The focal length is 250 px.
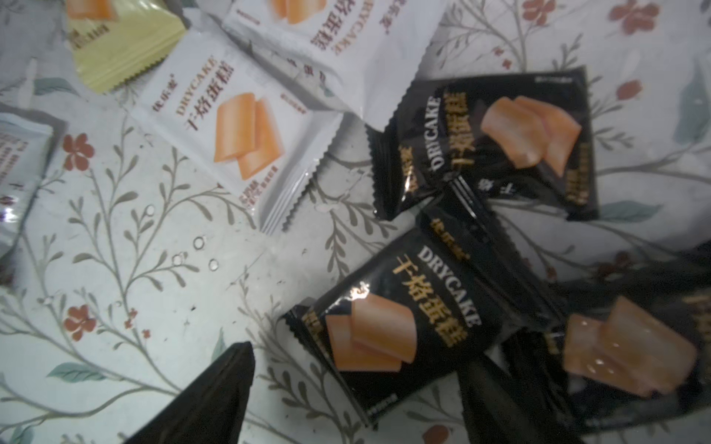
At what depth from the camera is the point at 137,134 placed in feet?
0.40

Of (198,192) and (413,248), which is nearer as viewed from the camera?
(413,248)

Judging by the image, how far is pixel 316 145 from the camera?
100 mm

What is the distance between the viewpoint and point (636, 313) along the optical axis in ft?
0.26

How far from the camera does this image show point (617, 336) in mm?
81

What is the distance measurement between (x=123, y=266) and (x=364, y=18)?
150 mm

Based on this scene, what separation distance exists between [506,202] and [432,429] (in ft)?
0.29

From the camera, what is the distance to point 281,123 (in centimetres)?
9.7

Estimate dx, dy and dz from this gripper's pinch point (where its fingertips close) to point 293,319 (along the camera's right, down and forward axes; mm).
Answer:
(-24, -13, 3)

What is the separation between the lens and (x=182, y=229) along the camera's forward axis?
116 mm

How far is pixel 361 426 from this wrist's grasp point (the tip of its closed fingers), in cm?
3.1

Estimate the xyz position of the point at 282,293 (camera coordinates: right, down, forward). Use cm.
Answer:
(-3.1, 3.1, 10.9)

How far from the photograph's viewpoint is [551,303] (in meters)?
0.08

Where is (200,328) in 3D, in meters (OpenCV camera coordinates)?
(-0.069, 0.047, 0.112)

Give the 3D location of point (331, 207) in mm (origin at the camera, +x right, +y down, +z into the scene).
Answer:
(-9, -4, 110)

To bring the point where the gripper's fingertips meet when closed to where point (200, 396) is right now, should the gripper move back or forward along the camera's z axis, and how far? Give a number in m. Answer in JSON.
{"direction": "back", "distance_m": 0.026}

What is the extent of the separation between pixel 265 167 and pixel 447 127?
7.1 centimetres

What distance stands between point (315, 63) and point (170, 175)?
0.276 feet

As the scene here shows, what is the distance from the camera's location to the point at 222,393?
79 mm

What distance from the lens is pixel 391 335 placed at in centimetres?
8.5

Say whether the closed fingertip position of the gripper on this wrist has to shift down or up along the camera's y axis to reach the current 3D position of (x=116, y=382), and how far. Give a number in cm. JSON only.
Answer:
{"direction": "down", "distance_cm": 2.1}

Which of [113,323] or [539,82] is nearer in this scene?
[539,82]

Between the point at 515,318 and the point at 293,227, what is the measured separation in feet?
0.29
